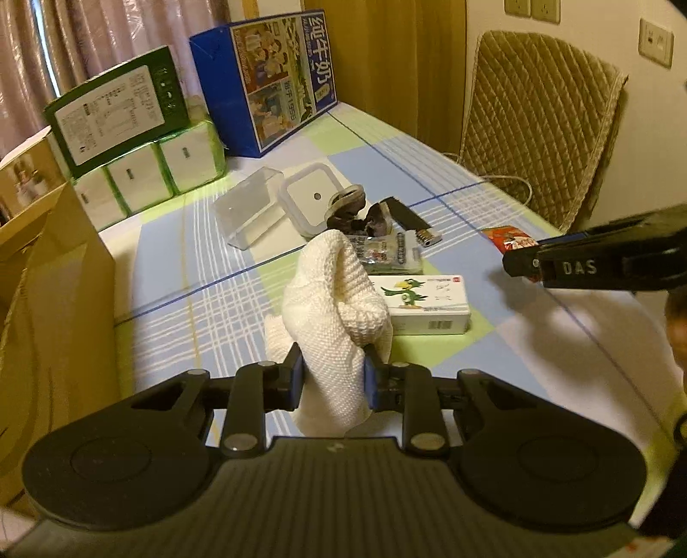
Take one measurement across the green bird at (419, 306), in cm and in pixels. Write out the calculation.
Physical span ≈ 4.6 cm
Edge pixels: (419, 275), (419, 334)
Apparent span = 334 − 275 = 59 px
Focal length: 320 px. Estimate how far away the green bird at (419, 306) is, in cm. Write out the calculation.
Depth = focal length × physical span ÷ apparent span = 320 × 4.6 ÷ 59 = 24.9 cm
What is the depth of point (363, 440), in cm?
6.2
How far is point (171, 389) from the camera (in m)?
0.08
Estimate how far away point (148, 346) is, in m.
0.26
